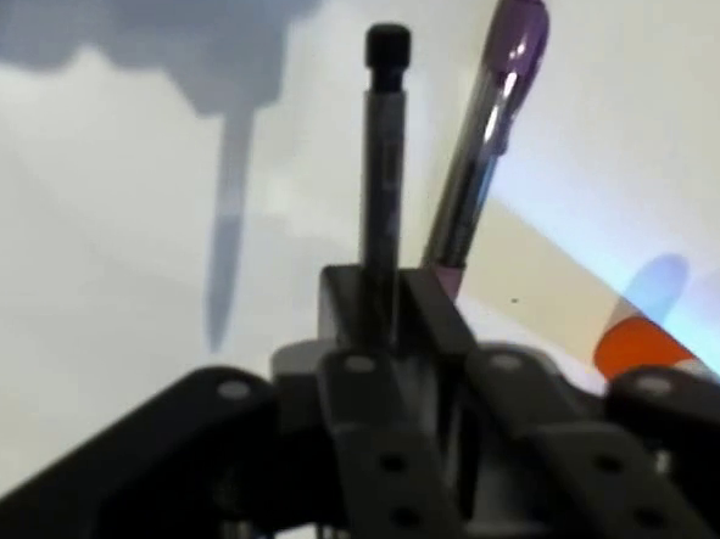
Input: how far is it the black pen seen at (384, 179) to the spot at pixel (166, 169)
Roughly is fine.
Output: 0.08 metres
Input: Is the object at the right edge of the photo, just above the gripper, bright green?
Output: No, the object at the right edge is orange-red rather than green.
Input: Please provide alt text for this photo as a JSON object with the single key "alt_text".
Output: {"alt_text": "A black robotic gripper above a pale surface, with slender pen-like objects, an orange-red item and shadows in view."}
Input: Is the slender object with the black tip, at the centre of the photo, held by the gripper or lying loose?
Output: It appears to be held between the jaws of the gripper.
